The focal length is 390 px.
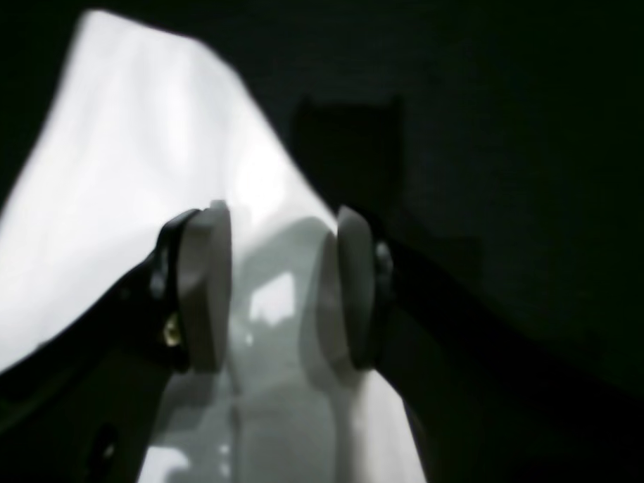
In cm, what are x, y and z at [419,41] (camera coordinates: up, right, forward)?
(7.1, 3.4, 14.1)

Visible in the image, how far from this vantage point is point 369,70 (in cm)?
13.7

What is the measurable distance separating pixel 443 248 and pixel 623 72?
93mm

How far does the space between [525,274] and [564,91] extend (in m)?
0.067

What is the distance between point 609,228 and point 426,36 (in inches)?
3.63

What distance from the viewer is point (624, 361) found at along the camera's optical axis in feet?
0.461

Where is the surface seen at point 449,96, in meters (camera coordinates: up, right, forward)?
(0.051, 0.044, 0.140)

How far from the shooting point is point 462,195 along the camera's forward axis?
13.8 cm

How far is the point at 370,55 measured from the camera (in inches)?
5.43

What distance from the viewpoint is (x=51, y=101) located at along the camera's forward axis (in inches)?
4.88

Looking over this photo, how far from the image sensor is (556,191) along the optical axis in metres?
0.142

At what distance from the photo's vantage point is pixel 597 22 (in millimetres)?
150

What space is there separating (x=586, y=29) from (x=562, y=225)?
0.073m

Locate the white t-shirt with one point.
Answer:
(123, 162)

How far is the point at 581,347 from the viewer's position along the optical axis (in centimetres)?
13.9
